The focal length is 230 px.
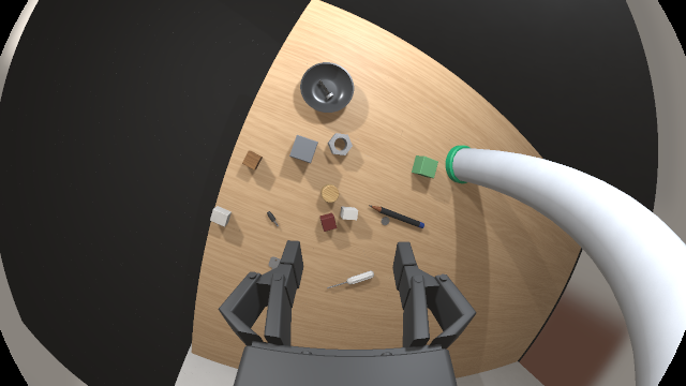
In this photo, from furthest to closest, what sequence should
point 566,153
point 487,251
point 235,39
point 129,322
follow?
point 129,322
point 235,39
point 566,153
point 487,251

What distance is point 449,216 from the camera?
1.686 ft

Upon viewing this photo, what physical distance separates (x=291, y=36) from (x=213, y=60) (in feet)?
3.169

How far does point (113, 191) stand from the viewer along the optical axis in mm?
952

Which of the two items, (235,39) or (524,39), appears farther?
(235,39)

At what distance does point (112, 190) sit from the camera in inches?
37.36

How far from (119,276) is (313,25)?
194.9 cm

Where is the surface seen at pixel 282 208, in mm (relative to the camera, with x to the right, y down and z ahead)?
(-116, 30, 431)

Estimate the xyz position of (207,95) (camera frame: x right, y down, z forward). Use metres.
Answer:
(-0.736, -0.526, 1.020)

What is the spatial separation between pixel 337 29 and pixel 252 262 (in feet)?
1.679

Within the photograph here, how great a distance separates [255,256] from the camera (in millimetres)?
435

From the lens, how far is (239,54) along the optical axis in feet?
3.325

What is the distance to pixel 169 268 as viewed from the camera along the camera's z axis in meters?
1.118

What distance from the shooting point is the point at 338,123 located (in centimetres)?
42.5

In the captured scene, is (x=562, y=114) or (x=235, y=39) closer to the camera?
(x=562, y=114)

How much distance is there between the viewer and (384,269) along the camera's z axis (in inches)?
19.70

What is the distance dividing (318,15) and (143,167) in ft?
4.290

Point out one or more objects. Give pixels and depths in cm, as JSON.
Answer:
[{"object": "nut", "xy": [345, 140], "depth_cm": 42.0}, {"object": "cube", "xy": [303, 149], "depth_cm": 38.3}, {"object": "bowl", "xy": [332, 84], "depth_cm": 40.6}, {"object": "cylinder", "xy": [329, 193], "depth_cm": 42.2}, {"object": "block", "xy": [348, 213], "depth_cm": 43.1}]
